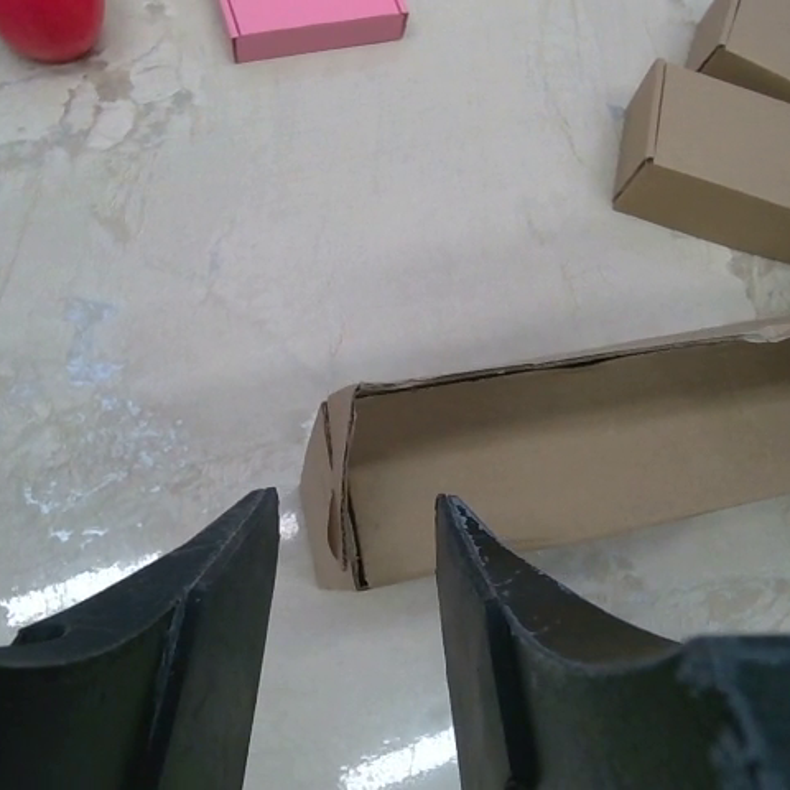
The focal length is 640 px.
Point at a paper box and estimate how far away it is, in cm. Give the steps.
Location: (269, 28)
Opposite edges: (229, 31), (404, 31)
Size in pixels = 404 - 229 = 175 px
Real size: about 12.9 cm
Depth = focal length * real size / size in pixels = 640 * 12.9 / 175 = 47.2 cm
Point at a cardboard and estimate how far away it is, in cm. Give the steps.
Location: (715, 165)
Opposite edges: (733, 247), (781, 103)
Size in pixels = sqrt((781 - 733)^2 + (247 - 103)^2) = 152 px
Real size: about 10.4 cm
Depth = focal length * real size / size in pixels = 640 * 10.4 / 152 = 43.8 cm
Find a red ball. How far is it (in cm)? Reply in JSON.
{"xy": [48, 32], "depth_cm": 39.7}
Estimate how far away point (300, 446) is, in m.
0.385
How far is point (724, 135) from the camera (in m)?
0.441
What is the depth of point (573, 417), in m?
0.222
